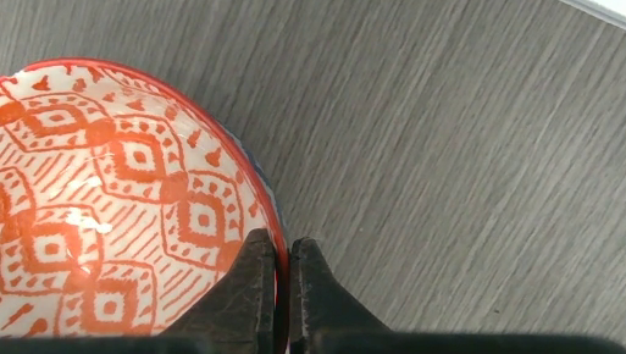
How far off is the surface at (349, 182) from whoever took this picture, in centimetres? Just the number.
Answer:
18.8
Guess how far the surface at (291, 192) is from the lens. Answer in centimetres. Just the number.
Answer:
19.4
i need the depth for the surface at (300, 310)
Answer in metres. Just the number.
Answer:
0.091
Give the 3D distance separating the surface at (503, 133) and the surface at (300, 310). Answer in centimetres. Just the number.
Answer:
11.1
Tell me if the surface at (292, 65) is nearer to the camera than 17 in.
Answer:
Yes.
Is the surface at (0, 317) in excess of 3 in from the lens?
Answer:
Yes.
